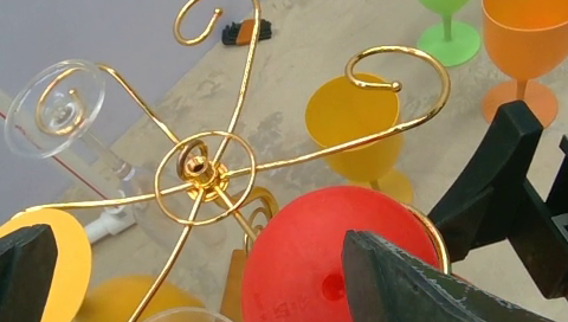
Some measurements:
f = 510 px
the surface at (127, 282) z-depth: 0.311 m
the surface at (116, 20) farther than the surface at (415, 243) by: 0.461 m
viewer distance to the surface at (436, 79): 0.646 m
